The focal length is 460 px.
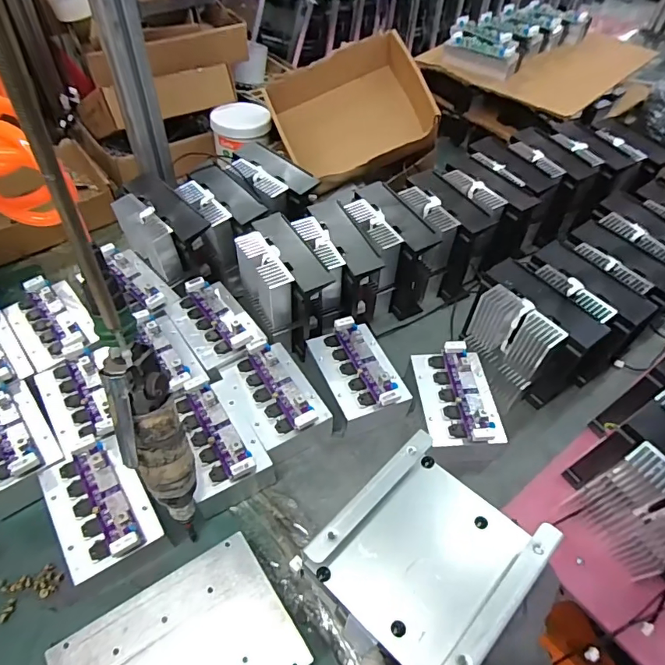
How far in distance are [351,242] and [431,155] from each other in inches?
10.71

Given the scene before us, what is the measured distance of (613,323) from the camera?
0.497 meters

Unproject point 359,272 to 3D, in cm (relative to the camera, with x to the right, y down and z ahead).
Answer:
(2.9, -6.2, 52.0)

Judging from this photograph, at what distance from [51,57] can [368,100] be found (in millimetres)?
575

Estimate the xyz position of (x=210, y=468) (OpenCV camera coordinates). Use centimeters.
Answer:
(-12.0, 13.4, 42.6)

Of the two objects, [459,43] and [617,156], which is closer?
[617,156]

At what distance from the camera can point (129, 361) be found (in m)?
0.298

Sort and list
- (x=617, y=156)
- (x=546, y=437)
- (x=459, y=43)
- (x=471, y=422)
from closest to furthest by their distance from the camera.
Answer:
(x=471, y=422) → (x=546, y=437) → (x=617, y=156) → (x=459, y=43)

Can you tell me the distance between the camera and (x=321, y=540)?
28.0 cm

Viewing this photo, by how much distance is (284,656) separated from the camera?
32.2 cm

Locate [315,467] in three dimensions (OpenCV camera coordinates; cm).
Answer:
(-1.9, 14.8, 47.7)

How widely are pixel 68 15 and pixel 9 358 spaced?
25.83 inches

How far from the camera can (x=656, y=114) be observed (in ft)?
2.996

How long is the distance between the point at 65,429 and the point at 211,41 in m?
0.629

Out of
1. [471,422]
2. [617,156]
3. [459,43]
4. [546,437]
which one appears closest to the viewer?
[471,422]

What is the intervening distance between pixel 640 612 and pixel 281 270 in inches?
18.83

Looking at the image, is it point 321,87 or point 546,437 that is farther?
point 321,87

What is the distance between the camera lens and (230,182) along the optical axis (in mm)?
597

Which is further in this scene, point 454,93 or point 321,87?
point 454,93

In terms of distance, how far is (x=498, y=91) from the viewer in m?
0.844

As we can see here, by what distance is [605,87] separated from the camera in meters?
0.880

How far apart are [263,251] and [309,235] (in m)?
0.061

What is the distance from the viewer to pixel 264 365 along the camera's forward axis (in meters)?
0.509
